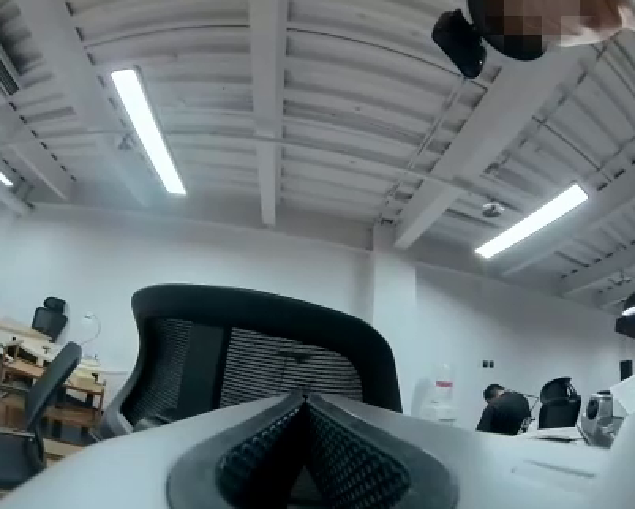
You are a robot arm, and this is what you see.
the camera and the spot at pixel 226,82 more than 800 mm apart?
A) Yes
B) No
A
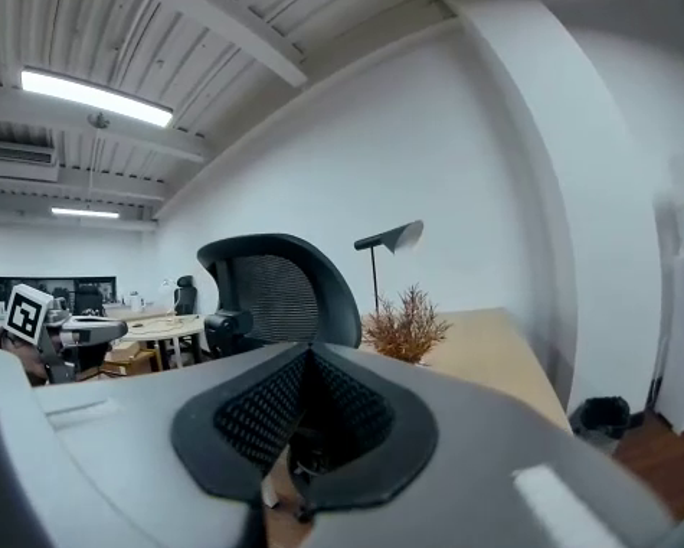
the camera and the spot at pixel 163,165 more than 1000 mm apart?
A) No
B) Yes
B
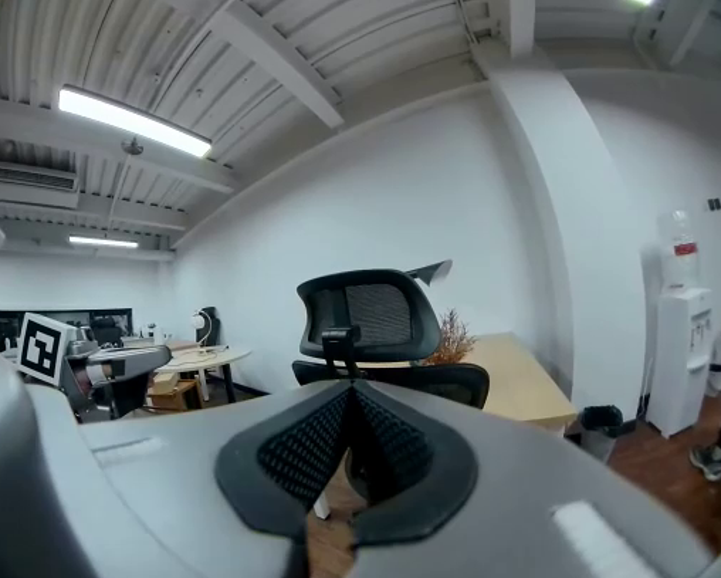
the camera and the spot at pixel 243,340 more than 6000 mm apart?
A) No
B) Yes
A
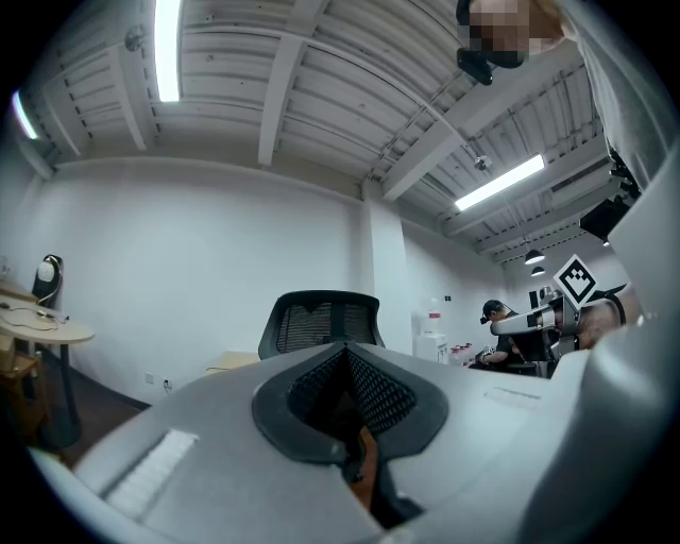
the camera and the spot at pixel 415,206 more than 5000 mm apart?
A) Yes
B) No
B
